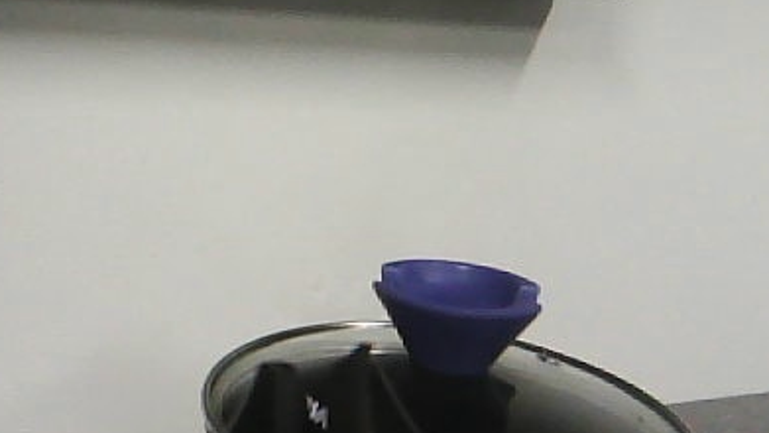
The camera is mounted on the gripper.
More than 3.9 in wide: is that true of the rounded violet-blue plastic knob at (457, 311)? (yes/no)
No
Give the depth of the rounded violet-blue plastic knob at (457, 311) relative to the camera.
31 cm from the camera.
